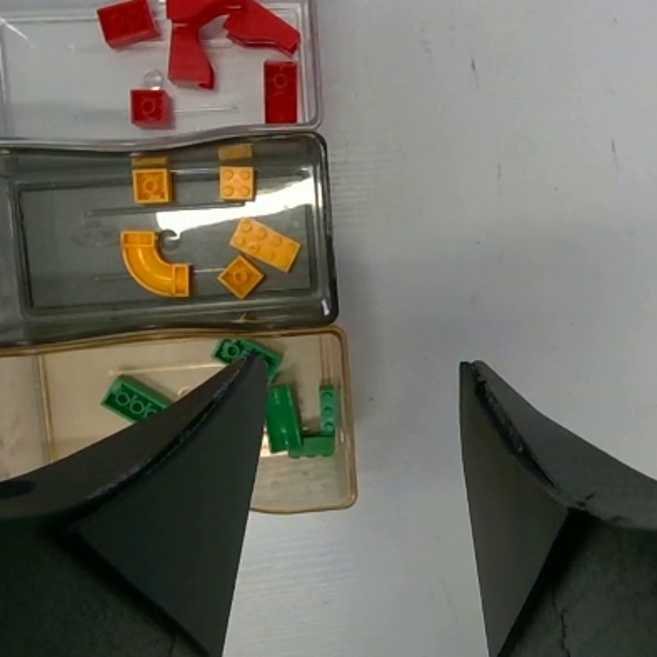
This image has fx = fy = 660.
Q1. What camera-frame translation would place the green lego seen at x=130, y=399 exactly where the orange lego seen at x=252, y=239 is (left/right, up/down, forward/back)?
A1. right: 61 millimeters, up: 80 millimeters, forward: 1 millimeter

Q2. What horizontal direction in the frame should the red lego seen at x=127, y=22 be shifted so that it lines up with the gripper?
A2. right

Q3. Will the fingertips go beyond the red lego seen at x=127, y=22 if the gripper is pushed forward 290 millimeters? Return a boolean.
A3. true

